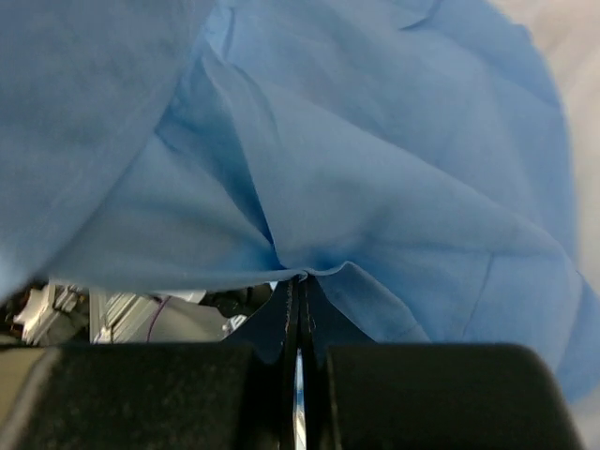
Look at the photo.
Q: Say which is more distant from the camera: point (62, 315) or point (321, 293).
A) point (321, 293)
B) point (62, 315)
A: B
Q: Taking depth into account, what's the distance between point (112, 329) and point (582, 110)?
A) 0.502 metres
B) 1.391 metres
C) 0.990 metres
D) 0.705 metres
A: C
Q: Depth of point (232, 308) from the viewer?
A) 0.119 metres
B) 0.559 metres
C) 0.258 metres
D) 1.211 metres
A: B
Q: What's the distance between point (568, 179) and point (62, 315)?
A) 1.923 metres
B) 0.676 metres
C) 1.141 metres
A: C
